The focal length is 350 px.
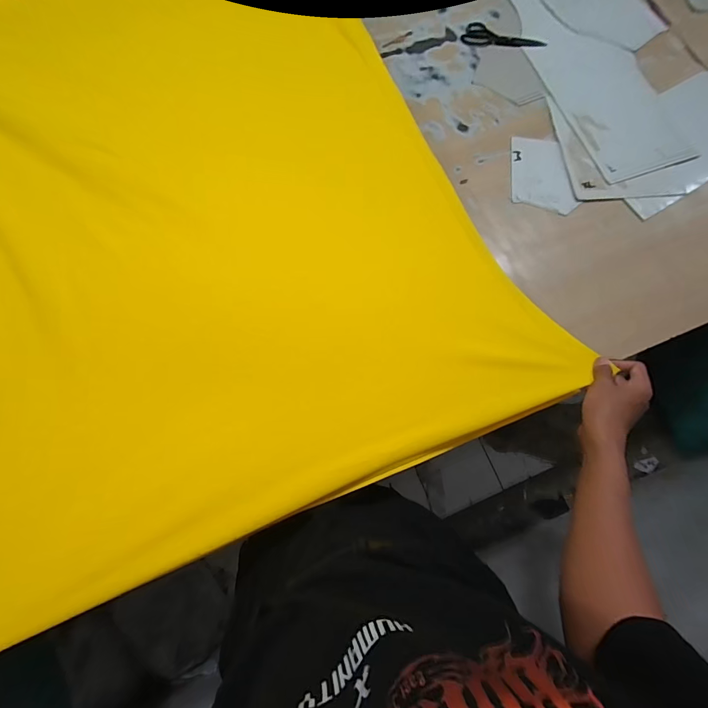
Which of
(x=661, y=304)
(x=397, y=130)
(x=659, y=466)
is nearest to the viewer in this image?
(x=397, y=130)

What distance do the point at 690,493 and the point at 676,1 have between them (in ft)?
5.276

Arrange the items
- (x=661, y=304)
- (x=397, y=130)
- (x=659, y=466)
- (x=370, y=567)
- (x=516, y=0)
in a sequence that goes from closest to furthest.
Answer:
(x=370, y=567) < (x=397, y=130) < (x=661, y=304) < (x=516, y=0) < (x=659, y=466)

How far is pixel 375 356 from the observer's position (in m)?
0.718

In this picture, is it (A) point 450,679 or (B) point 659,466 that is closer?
(A) point 450,679

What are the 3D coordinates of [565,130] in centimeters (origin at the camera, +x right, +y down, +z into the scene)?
(52.2, -55.0, 85.9)

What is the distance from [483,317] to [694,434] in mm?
1366

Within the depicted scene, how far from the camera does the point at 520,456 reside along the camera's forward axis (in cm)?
142.8

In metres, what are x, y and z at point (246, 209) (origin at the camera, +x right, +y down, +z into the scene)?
(-0.197, -0.264, 0.638)

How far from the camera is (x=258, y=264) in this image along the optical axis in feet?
2.161

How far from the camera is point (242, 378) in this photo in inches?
25.94

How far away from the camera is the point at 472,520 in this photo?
1334 millimetres

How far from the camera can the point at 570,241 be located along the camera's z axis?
0.794 metres

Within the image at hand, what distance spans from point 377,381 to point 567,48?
1002 mm

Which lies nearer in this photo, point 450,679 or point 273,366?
point 450,679

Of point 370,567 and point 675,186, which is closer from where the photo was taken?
point 370,567

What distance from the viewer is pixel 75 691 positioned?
100.0 centimetres

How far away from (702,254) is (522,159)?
0.458 meters

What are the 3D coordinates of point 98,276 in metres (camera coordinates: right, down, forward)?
(-0.393, -0.120, 0.537)

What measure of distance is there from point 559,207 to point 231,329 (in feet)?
2.559

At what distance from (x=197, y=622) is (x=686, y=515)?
5.103 feet

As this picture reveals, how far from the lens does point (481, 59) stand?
2.907 ft

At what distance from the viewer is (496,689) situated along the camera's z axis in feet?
0.673
